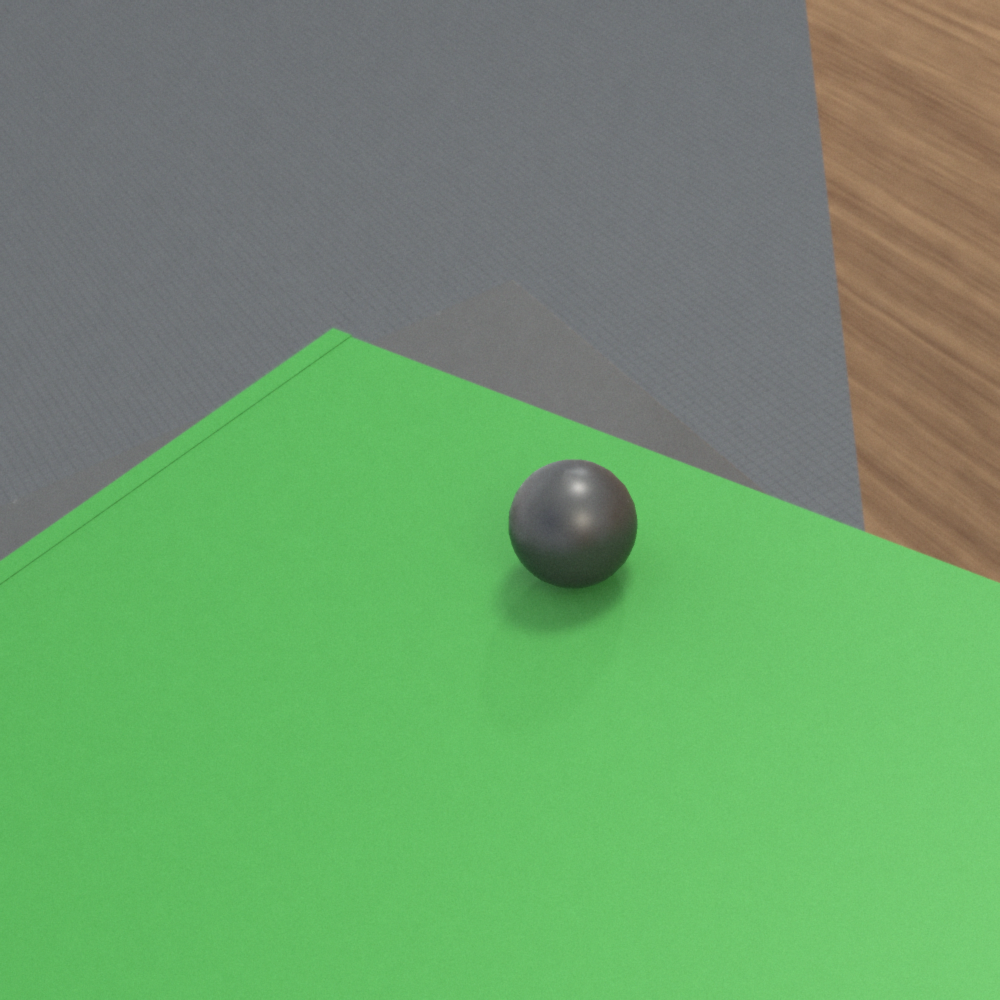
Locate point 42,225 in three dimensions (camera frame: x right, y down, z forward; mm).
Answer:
(-749, -449, 3318)

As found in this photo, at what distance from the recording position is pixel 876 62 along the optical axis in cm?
121.3

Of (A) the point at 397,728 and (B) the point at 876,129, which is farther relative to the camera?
(B) the point at 876,129

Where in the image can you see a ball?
(572, 523)

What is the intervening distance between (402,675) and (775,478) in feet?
6.001

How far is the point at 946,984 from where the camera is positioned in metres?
0.487

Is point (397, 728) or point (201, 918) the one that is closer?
point (201, 918)

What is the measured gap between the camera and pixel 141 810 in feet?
1.935

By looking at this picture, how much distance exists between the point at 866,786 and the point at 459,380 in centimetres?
25.5

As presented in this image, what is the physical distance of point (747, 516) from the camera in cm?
64.3

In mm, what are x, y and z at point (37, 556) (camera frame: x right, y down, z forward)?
(-160, 20, 701)

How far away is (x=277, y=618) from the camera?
0.648 metres

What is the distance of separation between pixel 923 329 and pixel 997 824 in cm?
81.3

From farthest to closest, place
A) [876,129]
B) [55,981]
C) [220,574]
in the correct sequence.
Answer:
[876,129] > [220,574] > [55,981]

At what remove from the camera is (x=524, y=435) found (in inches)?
27.63

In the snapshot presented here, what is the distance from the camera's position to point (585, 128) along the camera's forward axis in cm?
321.3

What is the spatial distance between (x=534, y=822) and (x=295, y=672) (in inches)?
4.20

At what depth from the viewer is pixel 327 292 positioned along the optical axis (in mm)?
2963
